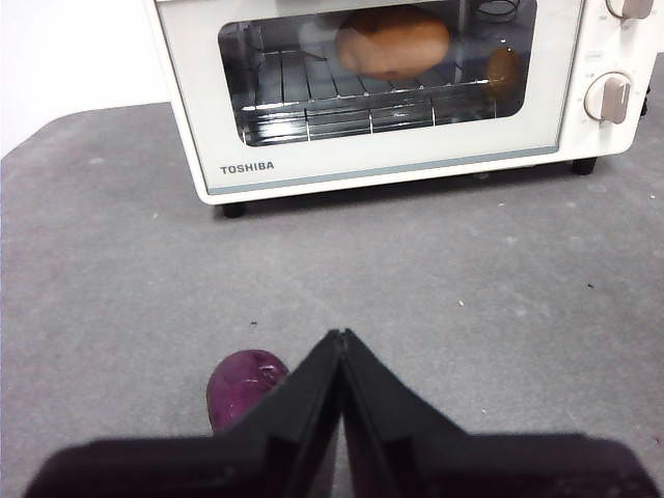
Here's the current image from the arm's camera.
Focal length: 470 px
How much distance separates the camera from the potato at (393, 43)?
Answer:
About 33.4 centimetres
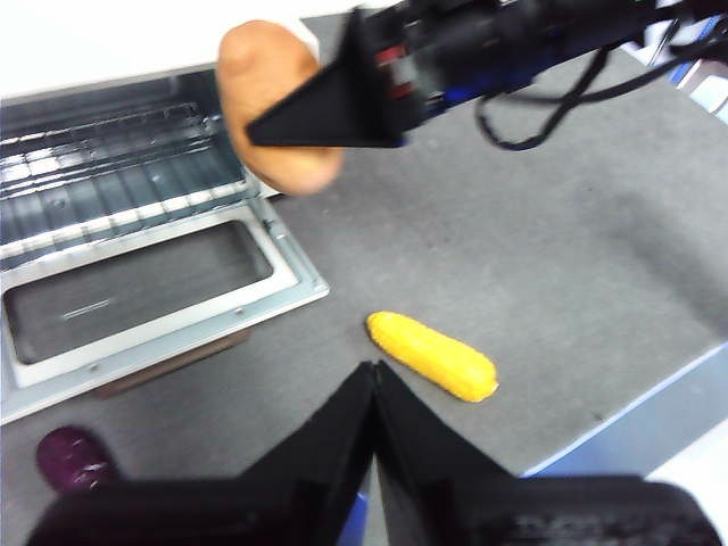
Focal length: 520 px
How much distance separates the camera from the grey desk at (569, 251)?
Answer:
About 63.4 centimetres
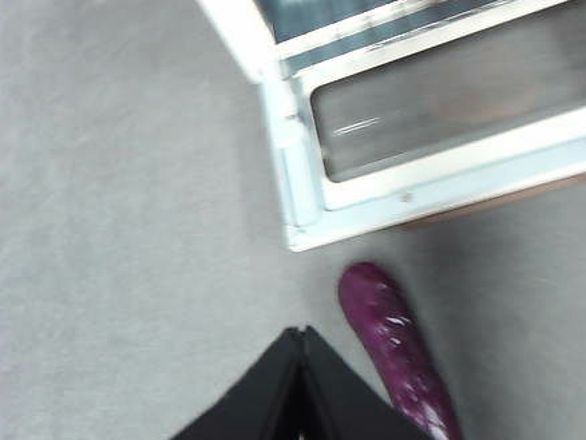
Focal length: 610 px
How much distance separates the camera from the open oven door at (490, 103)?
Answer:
About 46.1 centimetres
